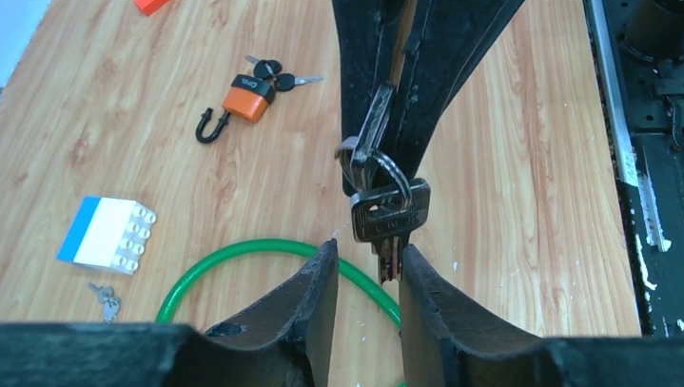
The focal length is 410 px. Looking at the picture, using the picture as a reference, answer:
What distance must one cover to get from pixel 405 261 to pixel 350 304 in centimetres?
23.6

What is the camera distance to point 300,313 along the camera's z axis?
0.277ft

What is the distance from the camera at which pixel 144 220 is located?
40.9 centimetres

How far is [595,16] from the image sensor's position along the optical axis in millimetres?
412

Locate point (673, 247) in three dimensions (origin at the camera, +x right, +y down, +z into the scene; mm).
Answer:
(265, 43, 306)

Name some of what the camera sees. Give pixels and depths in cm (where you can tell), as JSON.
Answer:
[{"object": "ring", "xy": [401, 175]}, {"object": "orange padlock", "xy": [248, 99], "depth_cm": 43.9}]

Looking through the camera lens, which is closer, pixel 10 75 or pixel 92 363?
pixel 92 363

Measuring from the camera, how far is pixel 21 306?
0.414 metres

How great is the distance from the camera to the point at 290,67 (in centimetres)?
47.3

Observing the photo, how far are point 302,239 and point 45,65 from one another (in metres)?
0.447

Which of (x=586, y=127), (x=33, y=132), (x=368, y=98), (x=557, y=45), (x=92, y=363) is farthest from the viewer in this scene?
(x=33, y=132)

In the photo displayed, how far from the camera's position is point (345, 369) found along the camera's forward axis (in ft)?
1.063

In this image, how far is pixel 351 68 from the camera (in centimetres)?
7.9

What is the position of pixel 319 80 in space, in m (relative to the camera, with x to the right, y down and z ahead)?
(-0.024, -0.124, 0.456)

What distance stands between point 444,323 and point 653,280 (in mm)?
318

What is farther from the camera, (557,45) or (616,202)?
(557,45)

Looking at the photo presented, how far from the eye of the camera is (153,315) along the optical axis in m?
0.380

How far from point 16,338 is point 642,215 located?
398 millimetres
